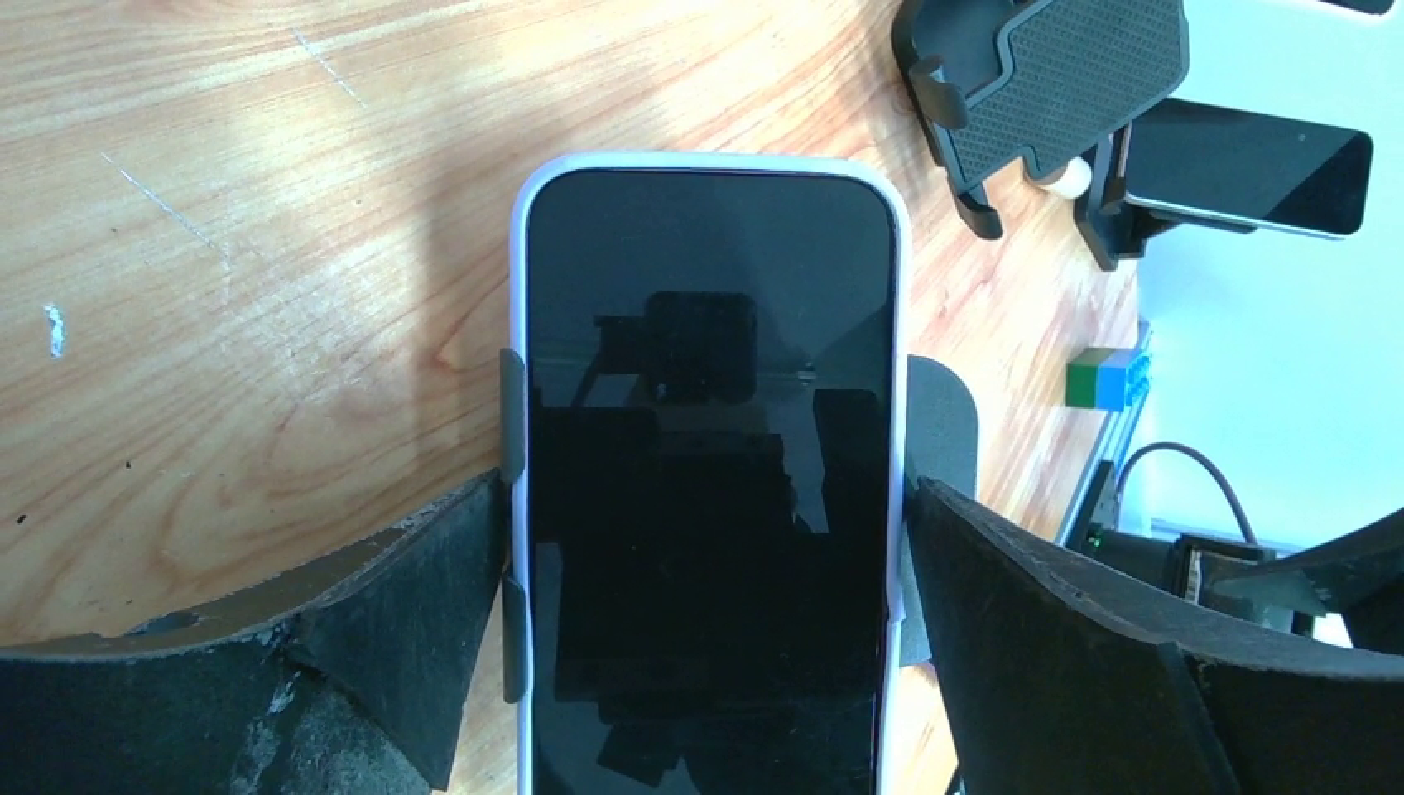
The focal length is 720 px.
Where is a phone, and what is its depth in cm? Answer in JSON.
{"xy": [709, 265], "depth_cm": 12.9}
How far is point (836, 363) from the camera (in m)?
0.134
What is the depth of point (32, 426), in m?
0.097
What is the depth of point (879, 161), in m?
0.270
